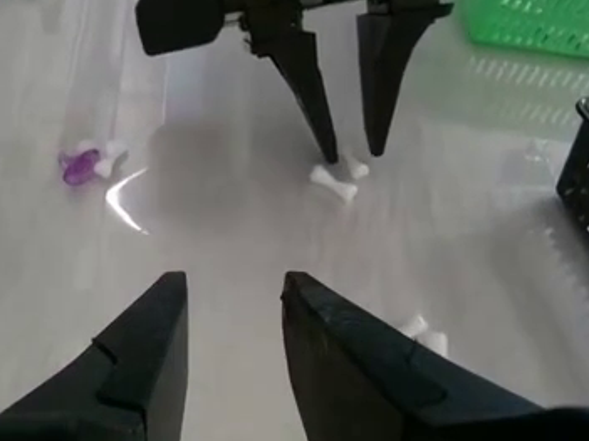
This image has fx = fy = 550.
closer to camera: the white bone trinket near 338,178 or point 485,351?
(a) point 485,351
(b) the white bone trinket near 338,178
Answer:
a
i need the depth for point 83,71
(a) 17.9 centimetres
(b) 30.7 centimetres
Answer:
b
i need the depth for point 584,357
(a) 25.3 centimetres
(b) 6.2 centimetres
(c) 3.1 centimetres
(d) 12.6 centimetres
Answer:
a
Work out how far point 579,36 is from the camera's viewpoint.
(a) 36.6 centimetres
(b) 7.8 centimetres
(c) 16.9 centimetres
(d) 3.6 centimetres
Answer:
a
